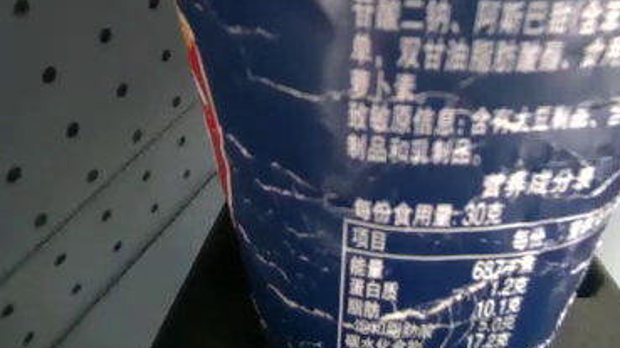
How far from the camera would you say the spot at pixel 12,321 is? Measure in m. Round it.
Around 0.21m.

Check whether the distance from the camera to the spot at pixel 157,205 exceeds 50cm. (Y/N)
N.

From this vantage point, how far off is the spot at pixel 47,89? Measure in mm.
Around 177mm.

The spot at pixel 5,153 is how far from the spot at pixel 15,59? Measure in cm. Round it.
Around 3cm.

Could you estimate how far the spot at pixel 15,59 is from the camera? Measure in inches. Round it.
Around 6in.

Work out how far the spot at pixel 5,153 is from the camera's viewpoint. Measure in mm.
Around 174mm.

